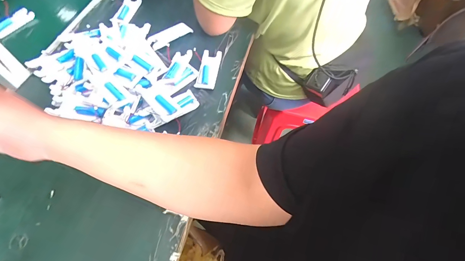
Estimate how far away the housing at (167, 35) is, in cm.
56.6
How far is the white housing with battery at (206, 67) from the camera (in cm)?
50.9
